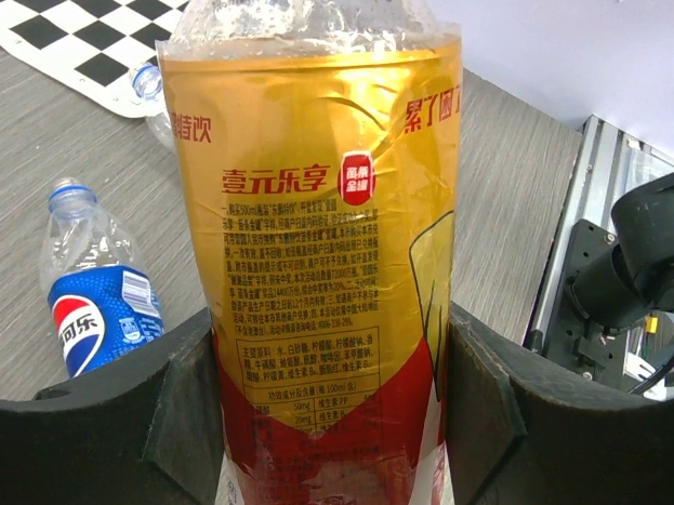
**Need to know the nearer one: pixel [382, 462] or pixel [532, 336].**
pixel [382, 462]

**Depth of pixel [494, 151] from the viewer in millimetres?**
533

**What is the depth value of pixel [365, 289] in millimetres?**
90

